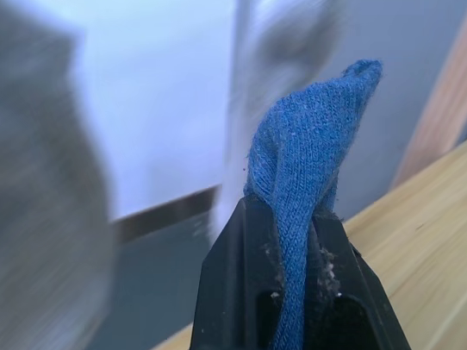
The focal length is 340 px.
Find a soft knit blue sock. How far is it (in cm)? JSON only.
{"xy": [306, 165], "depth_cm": 7.7}
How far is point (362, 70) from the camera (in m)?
0.098
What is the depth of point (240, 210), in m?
0.077
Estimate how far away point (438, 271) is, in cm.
26.8
